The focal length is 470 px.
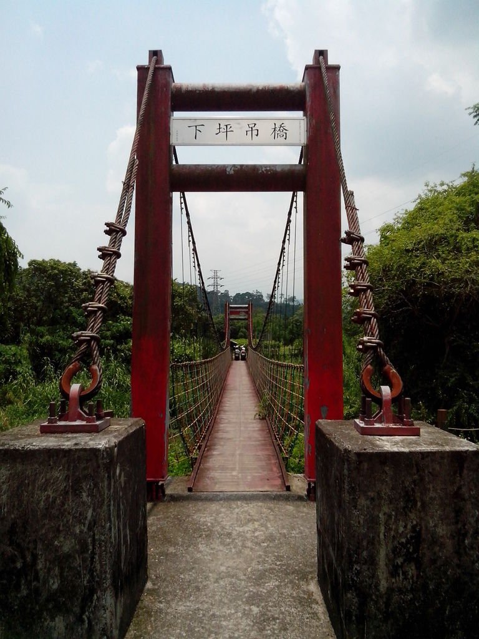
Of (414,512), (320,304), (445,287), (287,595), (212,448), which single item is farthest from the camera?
(445,287)

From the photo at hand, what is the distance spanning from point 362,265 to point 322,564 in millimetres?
801

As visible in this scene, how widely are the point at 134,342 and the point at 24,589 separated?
1361 millimetres

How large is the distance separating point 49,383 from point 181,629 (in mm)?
6207

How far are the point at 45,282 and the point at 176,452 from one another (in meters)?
5.75

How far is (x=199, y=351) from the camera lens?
813 centimetres

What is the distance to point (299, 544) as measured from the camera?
5.04 ft

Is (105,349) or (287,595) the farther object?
(105,349)

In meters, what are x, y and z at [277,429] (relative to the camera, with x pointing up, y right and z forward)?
(-0.87, 0.30, 3.74)

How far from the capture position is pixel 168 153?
2.25 meters

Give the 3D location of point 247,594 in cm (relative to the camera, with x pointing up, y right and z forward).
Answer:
(-72, 2, 123)

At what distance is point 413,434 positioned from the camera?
1.05 meters

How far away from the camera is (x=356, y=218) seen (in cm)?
143

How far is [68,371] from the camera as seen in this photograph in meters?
1.11

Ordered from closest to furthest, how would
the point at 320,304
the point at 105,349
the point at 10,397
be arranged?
the point at 320,304 < the point at 10,397 < the point at 105,349

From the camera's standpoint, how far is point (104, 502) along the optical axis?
0.96 metres

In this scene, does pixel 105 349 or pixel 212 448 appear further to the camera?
pixel 105 349

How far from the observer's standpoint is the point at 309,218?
2.26 metres

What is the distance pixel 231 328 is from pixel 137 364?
27432mm

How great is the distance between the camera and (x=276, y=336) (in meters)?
8.84

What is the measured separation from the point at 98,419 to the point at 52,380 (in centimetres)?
632

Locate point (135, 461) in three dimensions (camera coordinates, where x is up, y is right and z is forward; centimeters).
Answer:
(-35, -26, 117)

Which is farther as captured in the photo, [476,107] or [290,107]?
[476,107]
